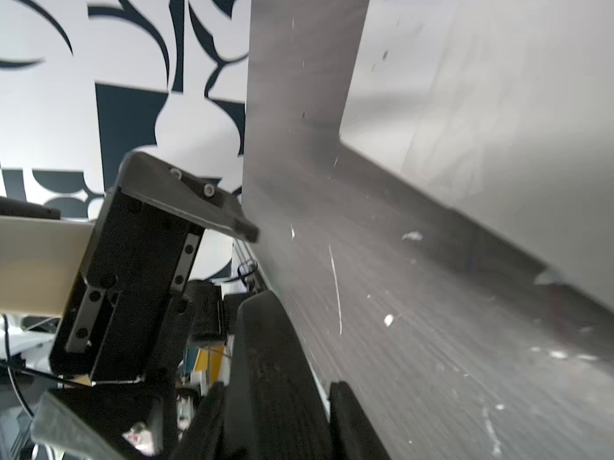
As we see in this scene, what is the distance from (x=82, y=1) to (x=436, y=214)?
68.0 centimetres

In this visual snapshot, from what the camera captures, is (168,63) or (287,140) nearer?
(287,140)

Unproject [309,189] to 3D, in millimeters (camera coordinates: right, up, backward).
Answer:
(1, 43, -334)

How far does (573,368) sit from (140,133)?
69.8cm

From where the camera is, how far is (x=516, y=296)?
0.450ft

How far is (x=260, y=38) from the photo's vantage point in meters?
0.496

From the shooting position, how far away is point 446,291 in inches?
6.69

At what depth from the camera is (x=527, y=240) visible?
0.423 feet

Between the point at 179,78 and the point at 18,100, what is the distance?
0.285 metres

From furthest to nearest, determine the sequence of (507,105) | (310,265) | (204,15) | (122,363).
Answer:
(204,15) → (310,265) → (122,363) → (507,105)

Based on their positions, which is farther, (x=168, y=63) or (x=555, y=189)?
(x=168, y=63)

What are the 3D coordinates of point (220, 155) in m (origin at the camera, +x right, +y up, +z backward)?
(-0.205, 0.164, -0.675)

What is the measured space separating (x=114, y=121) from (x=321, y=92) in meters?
0.491

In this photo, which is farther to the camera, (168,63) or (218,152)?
(218,152)

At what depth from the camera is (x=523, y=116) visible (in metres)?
0.129

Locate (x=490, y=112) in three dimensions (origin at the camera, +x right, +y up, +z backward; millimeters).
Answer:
(83, 51, -141)

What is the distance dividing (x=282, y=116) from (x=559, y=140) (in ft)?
1.110

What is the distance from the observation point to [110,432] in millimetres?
128

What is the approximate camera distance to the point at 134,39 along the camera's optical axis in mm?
539

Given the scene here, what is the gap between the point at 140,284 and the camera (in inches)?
6.40

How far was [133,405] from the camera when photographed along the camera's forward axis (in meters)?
0.152

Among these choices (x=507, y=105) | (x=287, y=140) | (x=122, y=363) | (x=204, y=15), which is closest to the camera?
(x=507, y=105)
